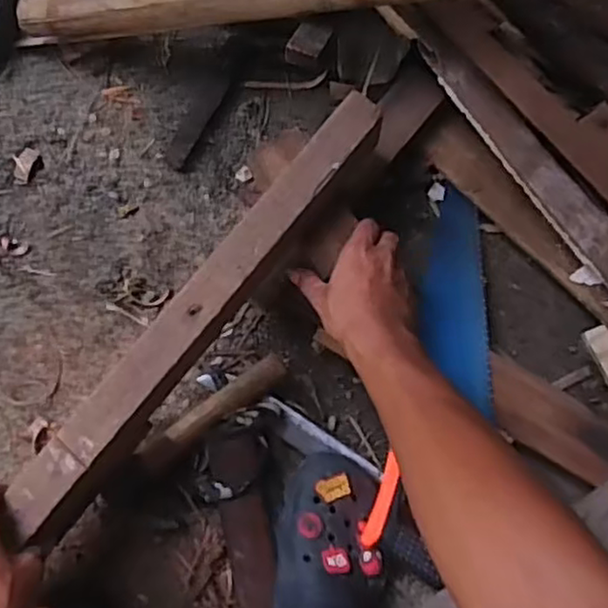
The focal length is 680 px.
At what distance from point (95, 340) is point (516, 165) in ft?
1.562

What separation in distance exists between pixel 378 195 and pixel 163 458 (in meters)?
0.358

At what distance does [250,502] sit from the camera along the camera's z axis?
0.699 m

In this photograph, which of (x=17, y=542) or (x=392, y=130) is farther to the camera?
(x=392, y=130)

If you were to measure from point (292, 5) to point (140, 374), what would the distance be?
0.371 metres

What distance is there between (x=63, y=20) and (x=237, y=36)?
202 millimetres

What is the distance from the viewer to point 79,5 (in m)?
0.692

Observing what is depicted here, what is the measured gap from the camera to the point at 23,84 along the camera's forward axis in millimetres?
774

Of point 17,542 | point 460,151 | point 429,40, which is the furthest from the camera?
point 460,151

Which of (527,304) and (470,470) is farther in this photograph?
(527,304)

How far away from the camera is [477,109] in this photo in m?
0.686

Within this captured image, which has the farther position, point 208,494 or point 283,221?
point 208,494

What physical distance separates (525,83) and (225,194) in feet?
1.116

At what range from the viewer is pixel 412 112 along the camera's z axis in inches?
28.37

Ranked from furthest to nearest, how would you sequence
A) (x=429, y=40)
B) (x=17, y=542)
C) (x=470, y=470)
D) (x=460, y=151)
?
(x=460, y=151), (x=429, y=40), (x=17, y=542), (x=470, y=470)

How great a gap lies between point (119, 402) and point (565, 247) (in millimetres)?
474

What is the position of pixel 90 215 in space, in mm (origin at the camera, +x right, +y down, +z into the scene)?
(-248, -103, 766)

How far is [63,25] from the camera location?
705mm

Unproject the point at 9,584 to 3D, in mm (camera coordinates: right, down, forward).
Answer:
(-200, 185, 483)

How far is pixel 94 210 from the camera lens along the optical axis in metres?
0.767

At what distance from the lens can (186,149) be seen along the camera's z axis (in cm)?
75.2

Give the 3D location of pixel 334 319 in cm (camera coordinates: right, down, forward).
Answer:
(2.4, 1.0, 57.5)

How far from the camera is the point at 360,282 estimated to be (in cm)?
57.4
